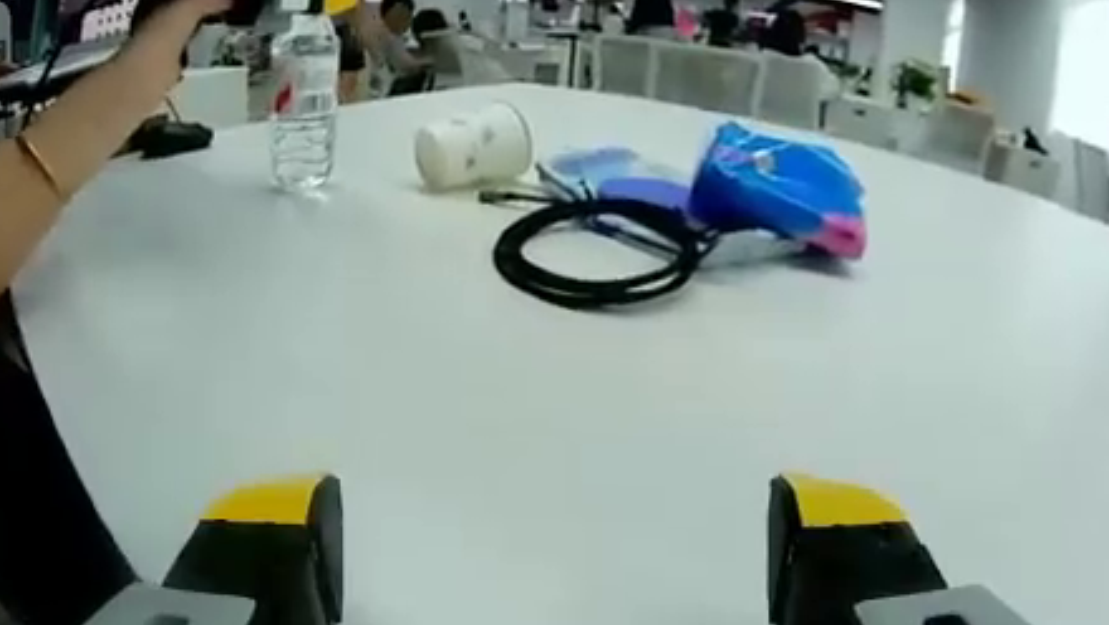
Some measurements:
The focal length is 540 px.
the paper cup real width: 60 millimetres
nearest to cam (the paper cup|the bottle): the bottle
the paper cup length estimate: 97 millimetres
